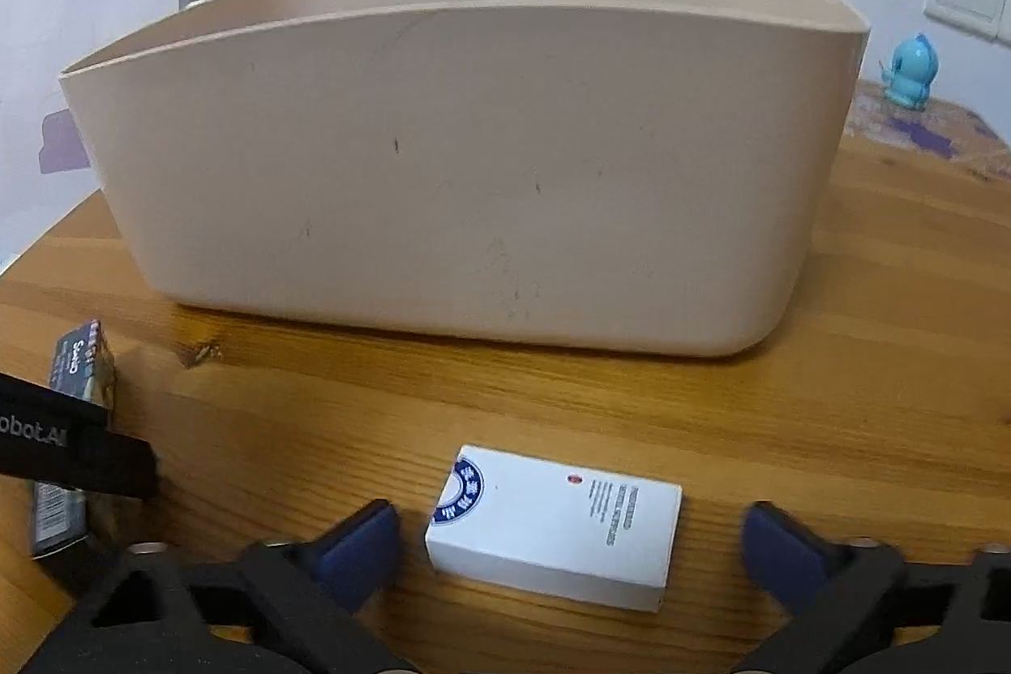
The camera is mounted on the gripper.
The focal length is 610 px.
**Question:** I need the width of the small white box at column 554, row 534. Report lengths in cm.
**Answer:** 3.4 cm

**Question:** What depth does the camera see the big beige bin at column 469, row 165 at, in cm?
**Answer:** 14.3 cm

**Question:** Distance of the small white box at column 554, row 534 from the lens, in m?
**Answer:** 0.142 m

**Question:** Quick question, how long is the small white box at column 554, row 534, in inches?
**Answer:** 2.3 in

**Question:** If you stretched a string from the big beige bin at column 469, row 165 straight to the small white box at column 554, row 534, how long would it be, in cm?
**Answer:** 9.3 cm

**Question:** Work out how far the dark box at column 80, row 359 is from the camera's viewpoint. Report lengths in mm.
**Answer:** 168 mm

